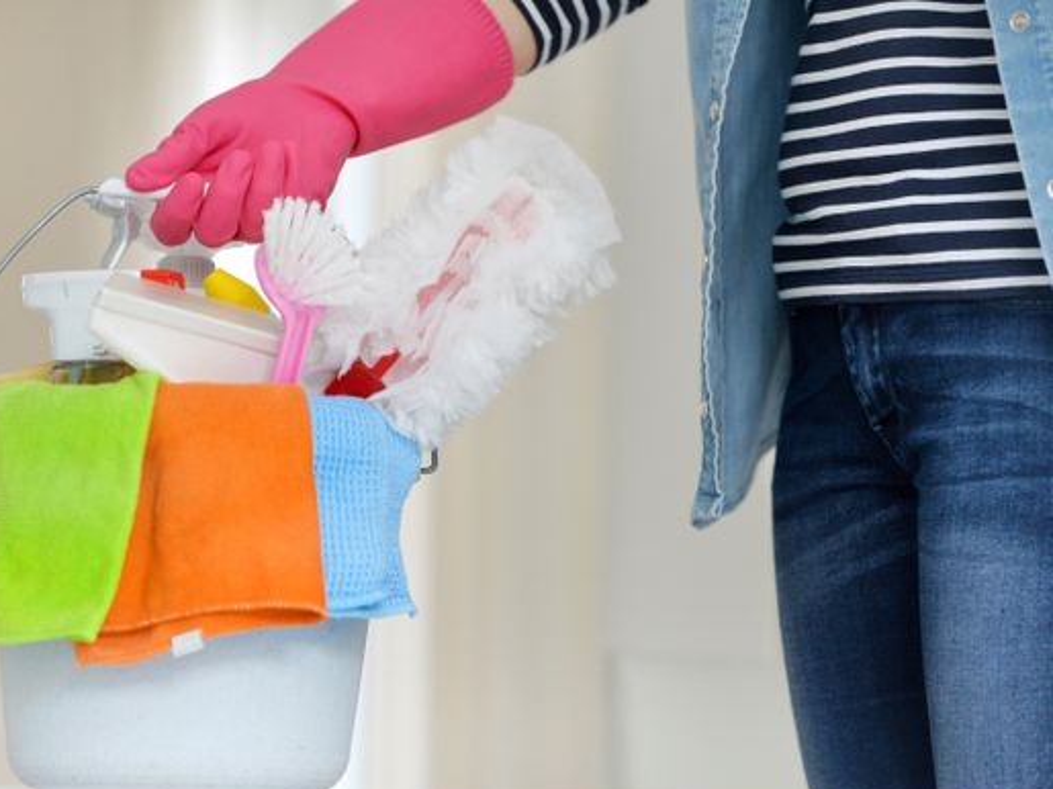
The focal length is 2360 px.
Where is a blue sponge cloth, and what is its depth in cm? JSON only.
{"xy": [360, 505], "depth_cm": 145.0}
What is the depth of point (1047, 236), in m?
1.558
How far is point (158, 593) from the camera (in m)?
1.402
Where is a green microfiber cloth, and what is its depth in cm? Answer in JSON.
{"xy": [33, 509], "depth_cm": 140.4}
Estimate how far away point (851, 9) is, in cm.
166.0
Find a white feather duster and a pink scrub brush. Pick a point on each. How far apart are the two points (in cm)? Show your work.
White feather duster: at (477, 274), depth ~ 155.3 cm
Pink scrub brush: at (305, 274), depth ~ 150.1 cm
Difference in the image plane ~ 11.0 cm
Depth difference = 155.3 - 150.1 = 5.2 cm
Total distance = sqrt(difference in the image plane**2 + depth difference**2) = sqrt(11.0**2 + 5.2**2) = 12.2 cm
